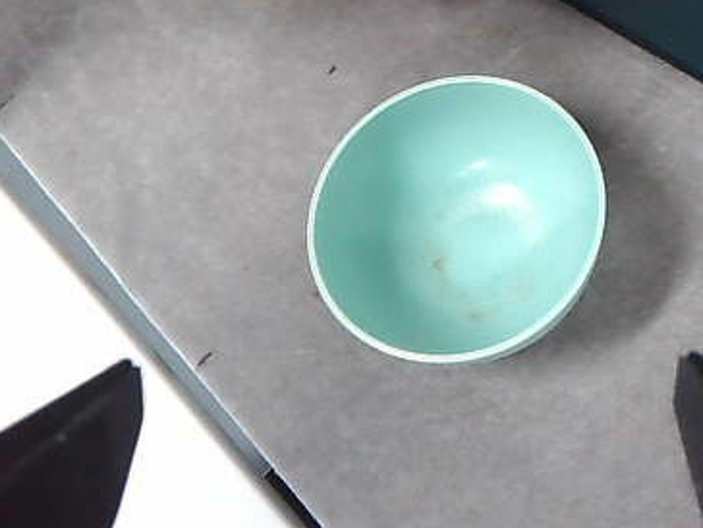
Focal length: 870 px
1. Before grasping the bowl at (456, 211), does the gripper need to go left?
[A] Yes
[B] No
B
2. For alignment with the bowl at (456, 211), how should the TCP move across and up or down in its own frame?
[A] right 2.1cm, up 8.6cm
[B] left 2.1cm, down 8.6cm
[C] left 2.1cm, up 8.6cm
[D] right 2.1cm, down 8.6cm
D
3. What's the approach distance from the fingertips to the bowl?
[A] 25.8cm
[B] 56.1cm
A
